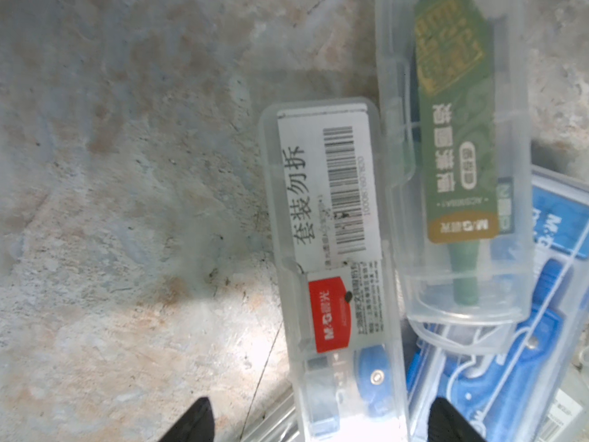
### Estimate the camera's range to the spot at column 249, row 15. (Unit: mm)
114

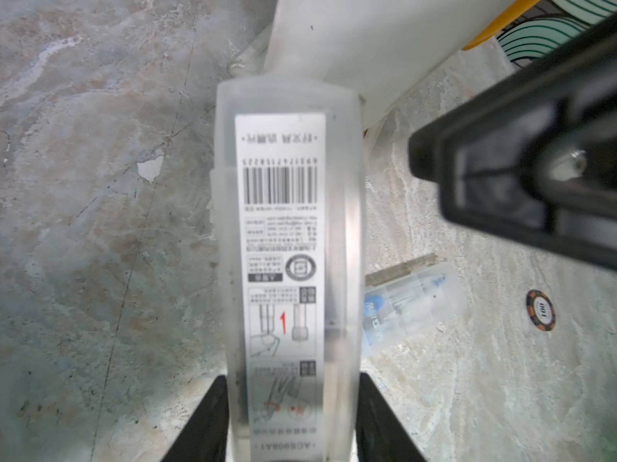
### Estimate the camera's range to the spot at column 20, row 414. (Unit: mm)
120

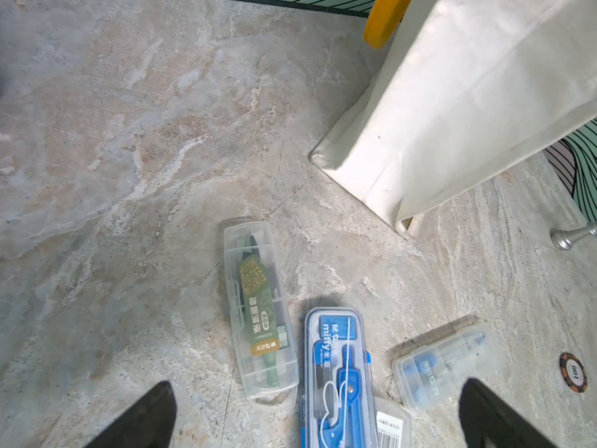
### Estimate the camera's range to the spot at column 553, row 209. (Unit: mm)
450

